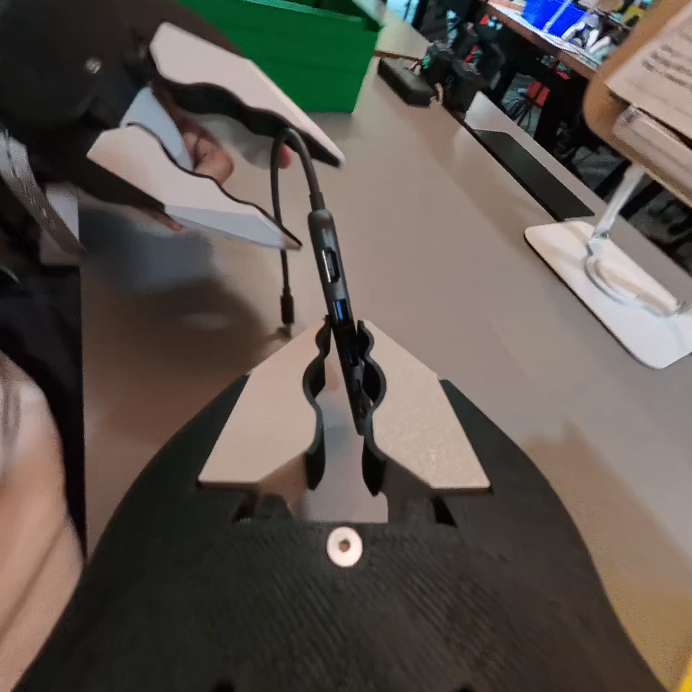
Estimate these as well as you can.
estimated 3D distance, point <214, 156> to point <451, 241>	264 millimetres
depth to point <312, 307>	249 millimetres
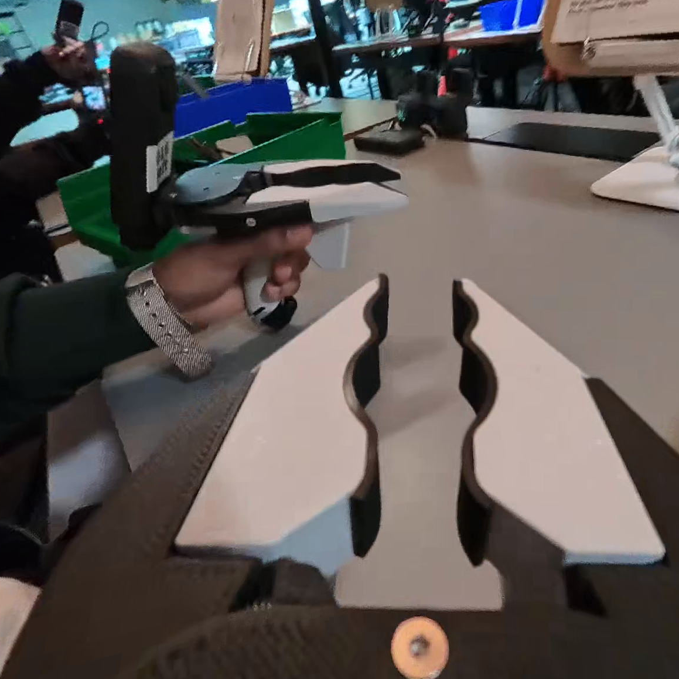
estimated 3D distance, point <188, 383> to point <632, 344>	318 millimetres
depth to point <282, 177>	347 millimetres
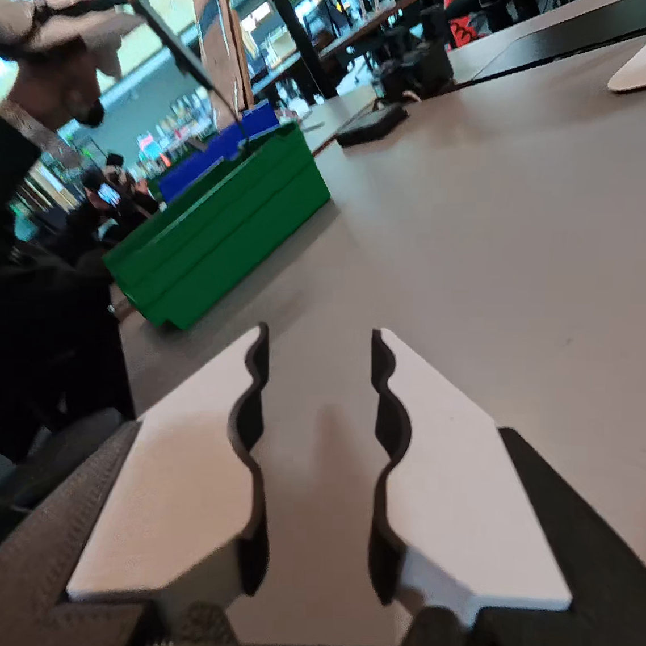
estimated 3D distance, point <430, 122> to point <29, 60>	452 millimetres
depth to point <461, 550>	65 millimetres
